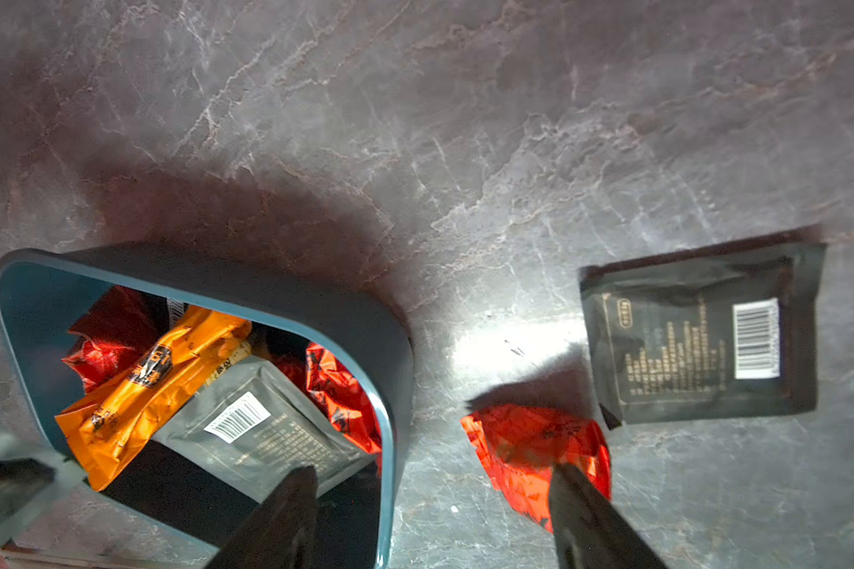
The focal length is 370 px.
What is the position of the white barcode label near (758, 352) expressed in the camera frame? Axes: x right, y down, z forward. Answer in inches. -> (5.8, 1.1, 6.4)
Please provide the x, y, z coordinates, in inches, of the red pouch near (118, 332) in a frame centered at the closed fingertips of the gripper and aligned with the camera (x right, y down, z forward). -> (-7.9, -0.8, 5.6)
quick one: x, y, z of the black packet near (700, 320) from the camera in inches? axes x right, y down, z forward. -> (4.8, 0.6, 6.5)
